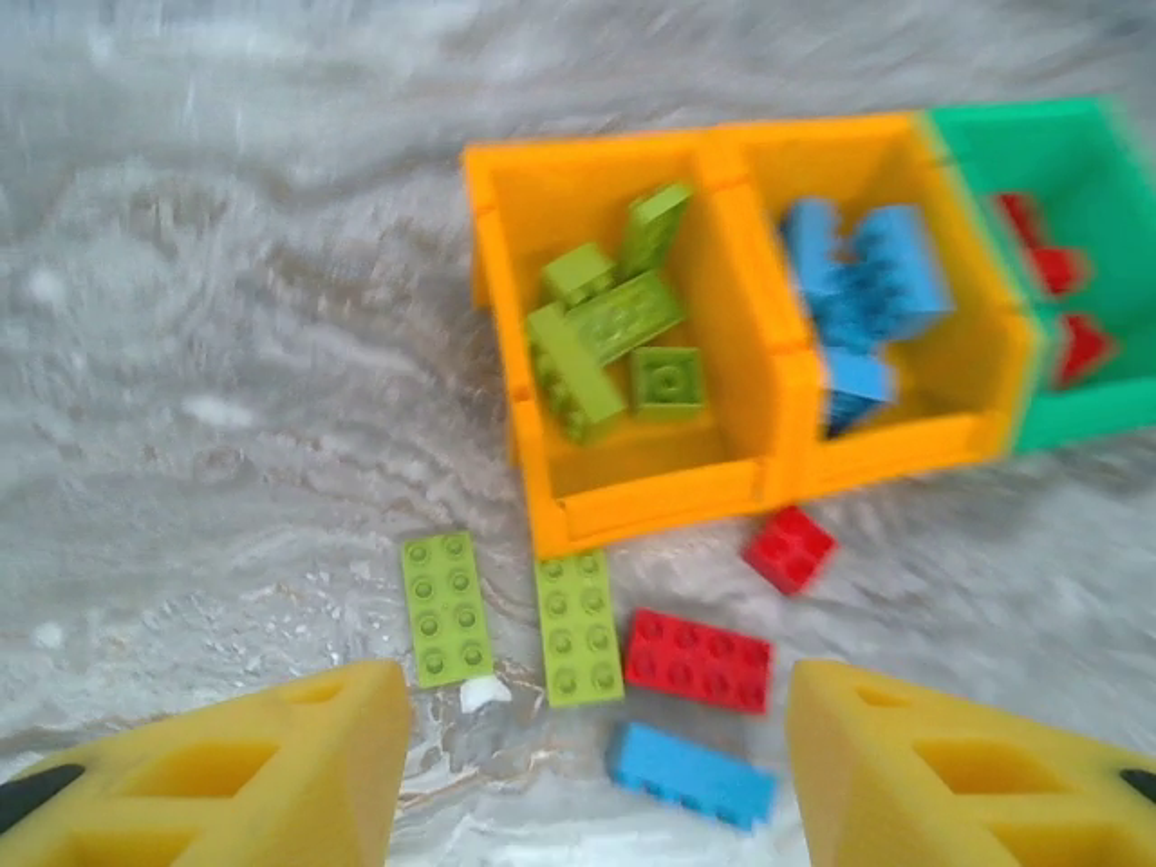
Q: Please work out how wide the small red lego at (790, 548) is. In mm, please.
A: ~33 mm
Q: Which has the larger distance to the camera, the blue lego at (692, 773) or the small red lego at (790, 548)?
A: the small red lego
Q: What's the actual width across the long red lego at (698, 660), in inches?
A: ~1.3 in
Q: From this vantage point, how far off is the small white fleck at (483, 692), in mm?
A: ~306 mm
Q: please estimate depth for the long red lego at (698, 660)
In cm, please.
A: ~30.6 cm
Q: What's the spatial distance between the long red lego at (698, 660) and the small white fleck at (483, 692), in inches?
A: ~3.7 in
